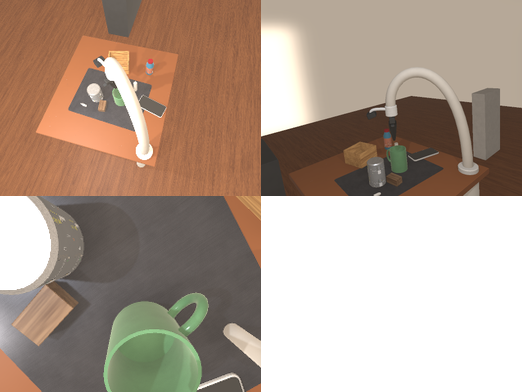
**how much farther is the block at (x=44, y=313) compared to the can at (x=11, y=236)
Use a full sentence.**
From the viewpoint, the block at (x=44, y=313) is farther than the can at (x=11, y=236) by approximately 0.091 metres.

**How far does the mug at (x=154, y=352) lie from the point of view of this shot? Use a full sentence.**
Judging by eye, the mug at (x=154, y=352) is 0.294 metres from the camera.

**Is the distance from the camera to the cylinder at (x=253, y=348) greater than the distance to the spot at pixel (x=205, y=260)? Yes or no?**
no

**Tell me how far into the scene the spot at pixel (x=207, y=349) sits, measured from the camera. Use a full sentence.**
The camera is separated from the spot at pixel (x=207, y=349) by 0.298 metres.

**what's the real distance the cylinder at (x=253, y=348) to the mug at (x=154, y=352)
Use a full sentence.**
The segment joining the cylinder at (x=253, y=348) and the mug at (x=154, y=352) has a length of 0.114 metres.

